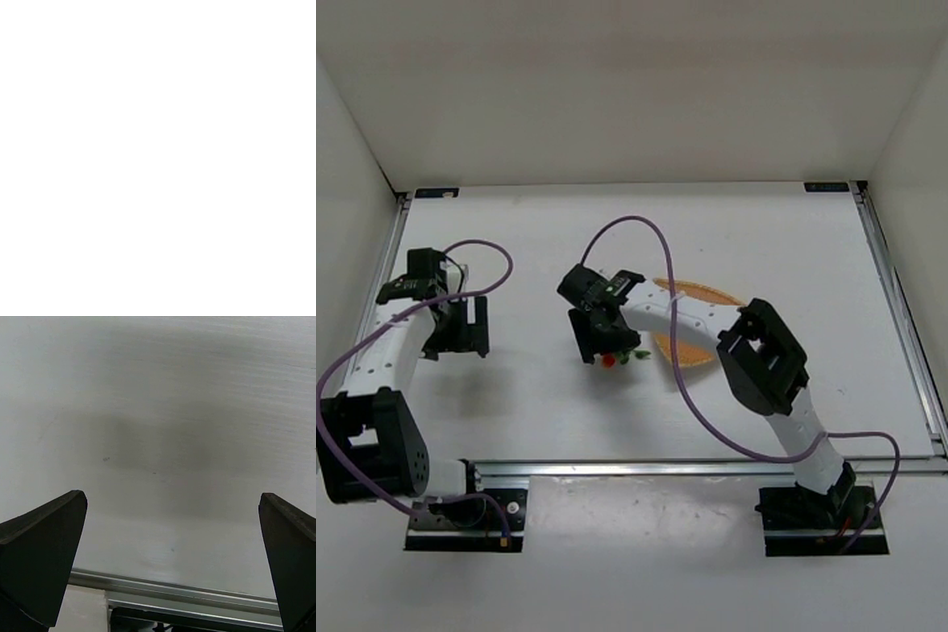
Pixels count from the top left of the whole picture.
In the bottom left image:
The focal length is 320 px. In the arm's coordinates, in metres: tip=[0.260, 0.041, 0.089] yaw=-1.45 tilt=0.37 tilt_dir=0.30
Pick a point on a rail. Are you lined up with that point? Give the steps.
Rail: pixel (188, 597)
Spot straight below the gripper: (183, 429)
Error right in the picture ≈ 0.003 m
Error up in the picture ≈ -0.190 m
Picture right, in the arm's axes = (cos(yaw), sin(yaw)) = (cos(-1.45), sin(-1.45)) = (0.121, -0.993)
Picture up, in the arm's axes = (-sin(yaw), cos(yaw)) = (0.993, 0.121)
Move = error right · picture right + error up · picture up = 0.003 · (0.121, -0.993) + (-0.190) · (0.993, 0.121) = (-0.188, -0.026) m
New position = tip + move = (0.260, 0.041) + (-0.188, -0.026) = (0.072, 0.015) m
Distance to move = √((-0.188)² + (-0.026)²) = 0.190 m
Lined up (within 0.02 m)? 0.190 ≥ 0.02, so no
